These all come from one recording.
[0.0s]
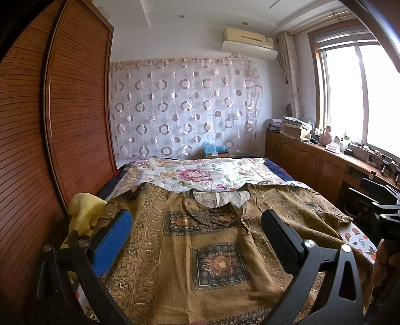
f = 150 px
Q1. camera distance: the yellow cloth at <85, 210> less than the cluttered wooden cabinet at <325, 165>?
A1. Yes

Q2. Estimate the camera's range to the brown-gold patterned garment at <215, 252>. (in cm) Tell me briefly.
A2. Close to 25.0 cm.

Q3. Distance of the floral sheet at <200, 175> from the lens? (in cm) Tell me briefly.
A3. About 117.5 cm.

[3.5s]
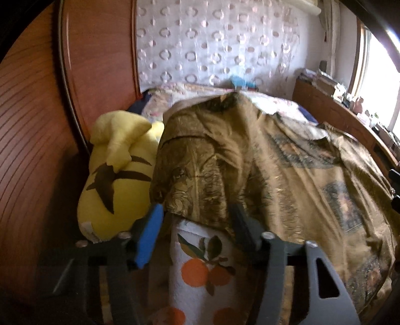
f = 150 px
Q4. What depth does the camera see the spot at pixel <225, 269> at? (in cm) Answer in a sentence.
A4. It's 10.9 cm away.

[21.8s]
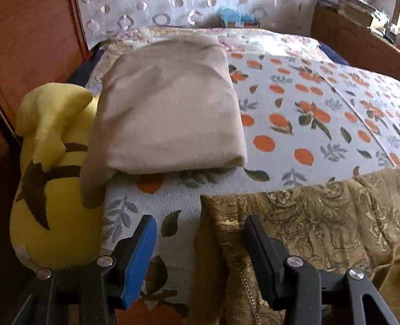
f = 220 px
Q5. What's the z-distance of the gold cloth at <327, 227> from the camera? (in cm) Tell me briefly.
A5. About 12.4 cm.

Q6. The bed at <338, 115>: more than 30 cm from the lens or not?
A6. No

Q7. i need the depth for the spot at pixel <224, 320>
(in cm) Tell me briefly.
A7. Roughly 9.0 cm.

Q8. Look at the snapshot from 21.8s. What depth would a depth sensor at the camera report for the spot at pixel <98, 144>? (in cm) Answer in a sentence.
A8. It's 15.9 cm away.

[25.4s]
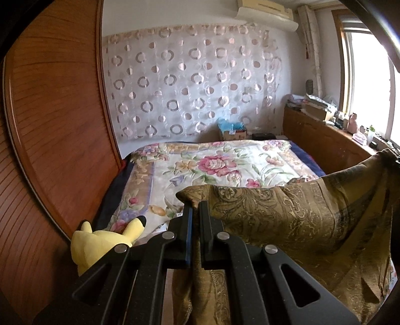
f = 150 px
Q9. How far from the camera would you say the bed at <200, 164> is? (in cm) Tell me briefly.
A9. Close to 98.6 cm.

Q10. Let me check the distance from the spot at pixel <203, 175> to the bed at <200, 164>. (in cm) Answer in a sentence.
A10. My estimate is 12.0 cm.

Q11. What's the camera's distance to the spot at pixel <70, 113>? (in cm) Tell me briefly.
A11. Roughly 47.9 cm.

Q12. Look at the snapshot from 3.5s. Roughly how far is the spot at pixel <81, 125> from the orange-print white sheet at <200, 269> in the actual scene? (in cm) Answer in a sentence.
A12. The distance is about 58.0 cm.

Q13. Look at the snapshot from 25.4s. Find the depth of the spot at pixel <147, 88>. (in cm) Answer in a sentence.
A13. It's 151.9 cm away.

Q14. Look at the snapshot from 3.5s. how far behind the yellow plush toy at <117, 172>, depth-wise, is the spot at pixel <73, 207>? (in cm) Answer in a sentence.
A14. Depth difference is 14.9 cm.

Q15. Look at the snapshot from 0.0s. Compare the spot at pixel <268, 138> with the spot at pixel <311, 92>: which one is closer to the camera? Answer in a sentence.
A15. The spot at pixel <311, 92> is the nearer one.

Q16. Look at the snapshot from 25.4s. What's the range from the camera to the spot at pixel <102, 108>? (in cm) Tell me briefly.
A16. Around 76.4 cm.

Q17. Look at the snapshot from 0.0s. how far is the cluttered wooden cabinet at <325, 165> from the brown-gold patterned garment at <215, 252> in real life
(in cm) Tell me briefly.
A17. About 148.6 cm.

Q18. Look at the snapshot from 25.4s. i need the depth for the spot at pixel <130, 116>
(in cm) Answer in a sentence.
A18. The spot at pixel <130, 116> sits about 167.1 cm away.

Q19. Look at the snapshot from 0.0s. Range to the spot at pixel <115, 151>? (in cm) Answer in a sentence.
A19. It's 200.5 cm away.

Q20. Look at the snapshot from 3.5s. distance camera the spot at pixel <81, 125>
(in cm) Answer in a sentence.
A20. The spot at pixel <81, 125> sits about 43.1 cm away.

